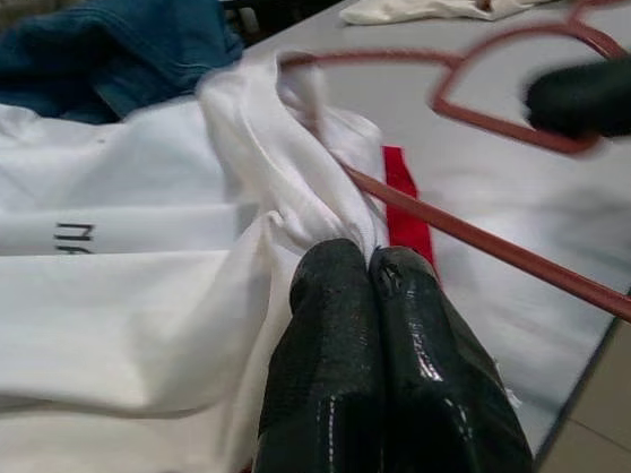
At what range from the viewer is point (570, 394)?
0.18m

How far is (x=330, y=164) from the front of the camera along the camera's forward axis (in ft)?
0.39

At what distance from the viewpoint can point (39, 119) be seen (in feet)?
1.04

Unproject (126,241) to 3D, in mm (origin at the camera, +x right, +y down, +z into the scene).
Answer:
(-69, 2, 169)

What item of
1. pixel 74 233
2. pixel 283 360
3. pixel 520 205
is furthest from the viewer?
pixel 520 205

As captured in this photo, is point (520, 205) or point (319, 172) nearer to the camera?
point (319, 172)

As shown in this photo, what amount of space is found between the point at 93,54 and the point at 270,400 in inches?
13.48

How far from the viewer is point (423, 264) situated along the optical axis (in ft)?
0.27

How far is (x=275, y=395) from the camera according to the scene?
0.206 ft

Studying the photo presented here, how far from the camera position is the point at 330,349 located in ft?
0.20

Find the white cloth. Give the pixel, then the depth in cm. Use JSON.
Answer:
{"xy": [131, 295], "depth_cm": 14.7}

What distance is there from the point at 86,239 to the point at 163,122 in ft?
0.20

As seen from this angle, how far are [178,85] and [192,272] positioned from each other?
22.1 centimetres

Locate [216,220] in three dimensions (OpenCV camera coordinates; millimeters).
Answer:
(-35, -6, 165)

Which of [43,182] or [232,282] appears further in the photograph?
[43,182]

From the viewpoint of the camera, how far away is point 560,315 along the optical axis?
0.689ft

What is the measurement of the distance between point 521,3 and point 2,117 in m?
0.59

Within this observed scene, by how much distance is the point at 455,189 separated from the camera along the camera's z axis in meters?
0.31
